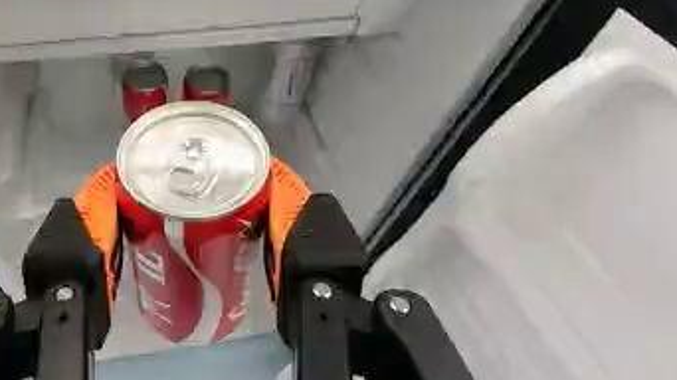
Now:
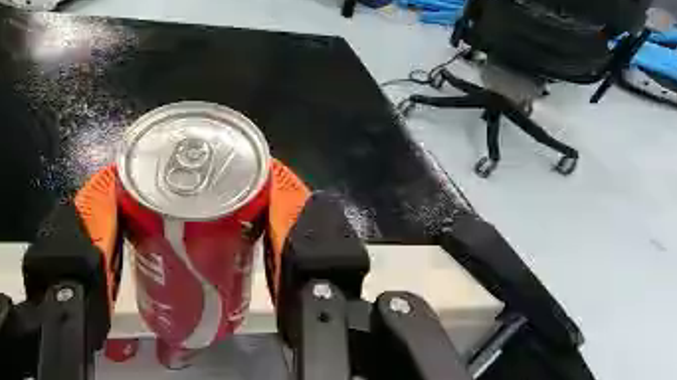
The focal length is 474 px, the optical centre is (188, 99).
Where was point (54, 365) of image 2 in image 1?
on the gripper
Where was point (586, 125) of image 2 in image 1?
out of view
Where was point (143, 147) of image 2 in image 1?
moved
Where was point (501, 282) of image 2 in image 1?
out of view
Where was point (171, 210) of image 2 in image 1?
moved
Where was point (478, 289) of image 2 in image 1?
out of view
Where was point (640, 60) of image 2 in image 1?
out of view
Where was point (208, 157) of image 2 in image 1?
moved
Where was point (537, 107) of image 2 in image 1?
out of view
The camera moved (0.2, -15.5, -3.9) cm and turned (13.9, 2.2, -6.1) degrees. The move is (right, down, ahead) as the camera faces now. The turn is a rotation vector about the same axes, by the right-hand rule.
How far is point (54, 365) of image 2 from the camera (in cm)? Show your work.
Same point in image 1: it moves with the camera, so can't triangulate
Depth ≈ 10.7 cm
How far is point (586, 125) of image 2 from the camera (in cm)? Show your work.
Same point in image 1: out of view, so can't triangulate
Depth ≈ 221.1 cm
